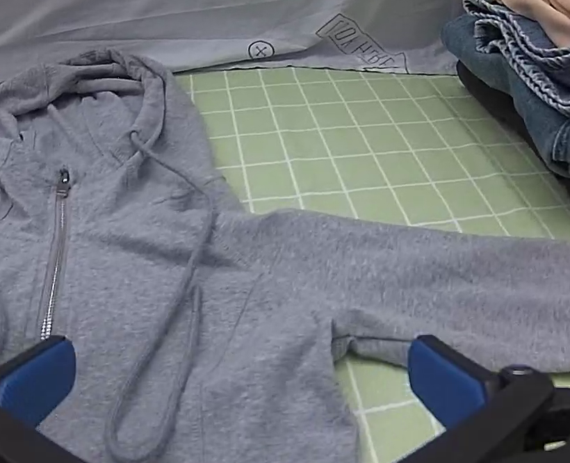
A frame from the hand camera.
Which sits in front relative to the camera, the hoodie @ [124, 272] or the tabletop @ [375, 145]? The hoodie
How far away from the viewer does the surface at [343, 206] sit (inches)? Roughly 15.8 in
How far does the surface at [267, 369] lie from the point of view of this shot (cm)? Roughly 26.2 cm
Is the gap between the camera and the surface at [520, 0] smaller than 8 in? No
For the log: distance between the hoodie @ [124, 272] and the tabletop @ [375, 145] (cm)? Roughly 25.3 cm
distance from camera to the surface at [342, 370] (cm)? Roughly 29.5 cm
